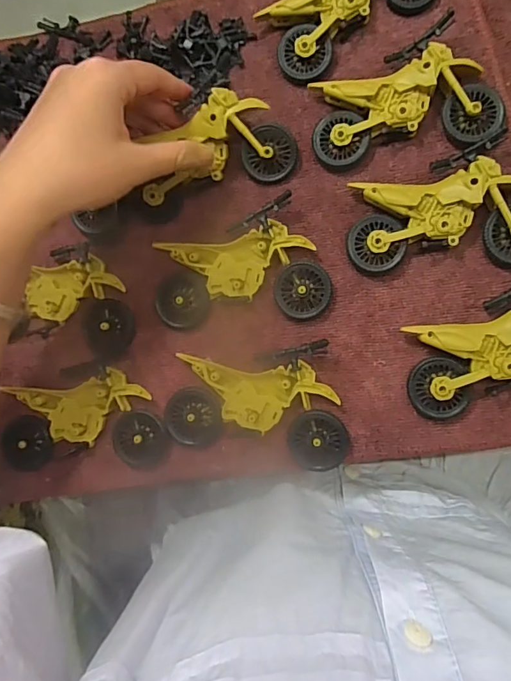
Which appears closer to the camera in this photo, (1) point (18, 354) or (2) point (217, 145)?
(2) point (217, 145)

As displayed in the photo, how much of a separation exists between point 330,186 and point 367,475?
0.21m

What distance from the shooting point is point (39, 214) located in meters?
0.23

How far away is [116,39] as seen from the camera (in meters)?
0.33

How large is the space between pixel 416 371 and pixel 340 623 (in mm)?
147

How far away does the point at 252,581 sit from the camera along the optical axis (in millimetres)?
238

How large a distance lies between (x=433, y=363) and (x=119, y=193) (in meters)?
0.21

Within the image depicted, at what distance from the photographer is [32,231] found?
0.23 metres

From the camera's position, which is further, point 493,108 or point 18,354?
point 18,354

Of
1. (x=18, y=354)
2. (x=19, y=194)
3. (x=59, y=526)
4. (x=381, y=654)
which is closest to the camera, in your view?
(x=381, y=654)

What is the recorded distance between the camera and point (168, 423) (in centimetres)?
32.0

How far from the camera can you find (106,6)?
34.0cm

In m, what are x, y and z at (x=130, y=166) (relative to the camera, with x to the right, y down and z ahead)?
(-0.068, -0.095, 0.253)

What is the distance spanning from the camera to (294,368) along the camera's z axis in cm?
30.0

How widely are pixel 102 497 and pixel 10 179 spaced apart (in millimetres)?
327

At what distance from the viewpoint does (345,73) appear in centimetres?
30.8

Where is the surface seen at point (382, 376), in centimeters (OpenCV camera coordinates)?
(8.2, 2.2, 29.9)

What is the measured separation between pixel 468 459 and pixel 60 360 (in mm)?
319

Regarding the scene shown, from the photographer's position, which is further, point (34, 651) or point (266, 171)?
point (266, 171)

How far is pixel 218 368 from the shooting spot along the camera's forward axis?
315 mm

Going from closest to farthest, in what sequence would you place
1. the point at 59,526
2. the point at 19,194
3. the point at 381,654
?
the point at 381,654, the point at 19,194, the point at 59,526

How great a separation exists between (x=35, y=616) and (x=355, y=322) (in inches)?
8.81

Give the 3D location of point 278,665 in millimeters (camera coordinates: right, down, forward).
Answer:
(9, 125, 191)
